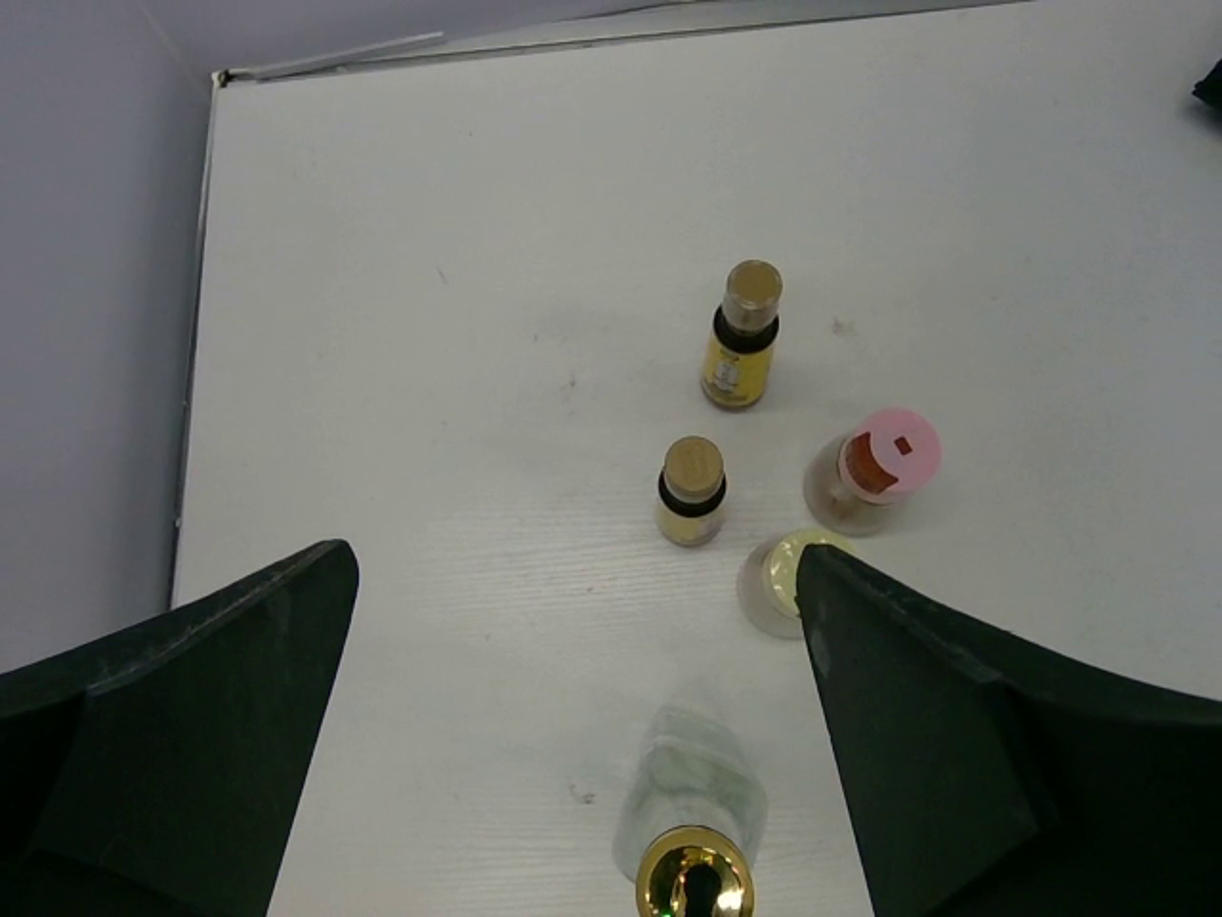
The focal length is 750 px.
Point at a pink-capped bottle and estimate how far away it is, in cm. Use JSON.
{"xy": [867, 472], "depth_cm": 39.5}
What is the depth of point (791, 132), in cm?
55.9
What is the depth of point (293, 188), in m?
0.59
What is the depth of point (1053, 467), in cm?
48.4
